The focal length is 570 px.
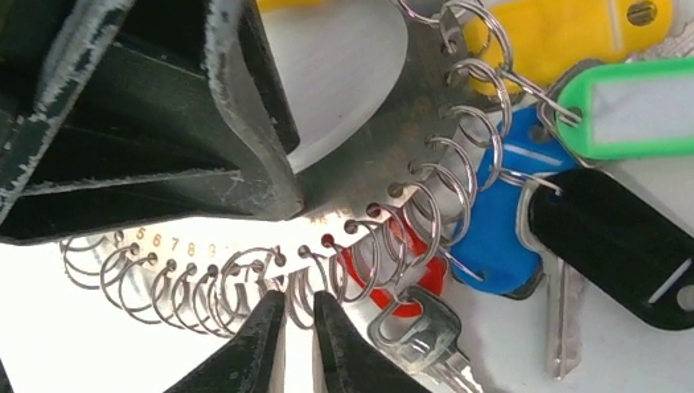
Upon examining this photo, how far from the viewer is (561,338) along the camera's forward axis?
0.485 feet

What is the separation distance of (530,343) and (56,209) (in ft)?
0.397

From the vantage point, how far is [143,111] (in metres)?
0.105

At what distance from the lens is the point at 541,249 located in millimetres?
146

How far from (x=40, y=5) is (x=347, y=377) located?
0.216 ft

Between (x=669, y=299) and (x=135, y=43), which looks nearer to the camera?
(x=135, y=43)

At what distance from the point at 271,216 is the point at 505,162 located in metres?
0.062

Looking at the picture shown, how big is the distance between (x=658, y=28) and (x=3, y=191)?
0.472 feet

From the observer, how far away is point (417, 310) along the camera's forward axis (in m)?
0.157

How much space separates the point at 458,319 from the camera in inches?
6.02

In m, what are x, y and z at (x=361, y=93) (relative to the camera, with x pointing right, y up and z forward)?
(0.004, 0.029, 0.165)

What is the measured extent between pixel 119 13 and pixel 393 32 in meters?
0.110

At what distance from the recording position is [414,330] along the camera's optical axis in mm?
158

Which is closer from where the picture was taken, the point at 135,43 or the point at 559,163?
the point at 135,43

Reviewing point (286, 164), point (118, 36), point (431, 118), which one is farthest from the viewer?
point (431, 118)

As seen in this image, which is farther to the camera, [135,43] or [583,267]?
[583,267]

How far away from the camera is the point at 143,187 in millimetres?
130

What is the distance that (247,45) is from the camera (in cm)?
12.6

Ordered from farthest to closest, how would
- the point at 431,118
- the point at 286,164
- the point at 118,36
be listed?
the point at 431,118 → the point at 286,164 → the point at 118,36

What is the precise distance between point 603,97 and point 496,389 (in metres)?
0.079

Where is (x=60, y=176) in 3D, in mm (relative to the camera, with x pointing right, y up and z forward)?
(-52, 4, 100)

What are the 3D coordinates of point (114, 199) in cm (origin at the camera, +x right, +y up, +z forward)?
(-5.4, -0.1, 12.7)

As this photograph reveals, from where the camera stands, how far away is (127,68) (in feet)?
0.304
